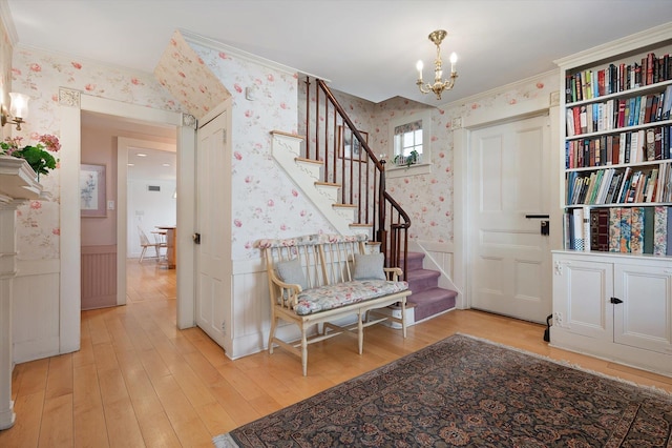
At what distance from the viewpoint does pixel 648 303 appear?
7.86ft

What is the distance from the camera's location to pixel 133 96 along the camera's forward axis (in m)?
3.10

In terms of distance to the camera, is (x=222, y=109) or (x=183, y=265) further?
(x=183, y=265)

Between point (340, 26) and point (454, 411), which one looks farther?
point (340, 26)

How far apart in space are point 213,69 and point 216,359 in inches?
93.0

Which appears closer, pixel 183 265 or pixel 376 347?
pixel 376 347

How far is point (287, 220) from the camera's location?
2.98 m

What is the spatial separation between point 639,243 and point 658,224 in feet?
0.60

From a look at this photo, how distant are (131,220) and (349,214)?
29.9 feet

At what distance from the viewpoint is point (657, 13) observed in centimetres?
228

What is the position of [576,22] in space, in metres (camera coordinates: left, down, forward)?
(-1.79, -1.49, 2.38)

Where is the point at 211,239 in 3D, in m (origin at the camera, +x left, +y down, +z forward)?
(1.18, 0.14, 3.04)

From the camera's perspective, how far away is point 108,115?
2994mm

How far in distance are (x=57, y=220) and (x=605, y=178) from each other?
468 cm

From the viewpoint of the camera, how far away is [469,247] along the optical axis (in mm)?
4027

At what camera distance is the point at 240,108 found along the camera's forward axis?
273 cm

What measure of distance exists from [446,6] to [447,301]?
120 inches

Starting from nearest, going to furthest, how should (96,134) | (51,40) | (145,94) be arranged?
(51,40) → (145,94) → (96,134)

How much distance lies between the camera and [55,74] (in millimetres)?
2734

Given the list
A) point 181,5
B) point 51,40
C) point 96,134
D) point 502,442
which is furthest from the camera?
point 96,134

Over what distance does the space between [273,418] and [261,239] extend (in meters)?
1.41

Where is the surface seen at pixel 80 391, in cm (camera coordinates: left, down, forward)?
(169, 111, 213)

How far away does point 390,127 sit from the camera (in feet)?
16.2
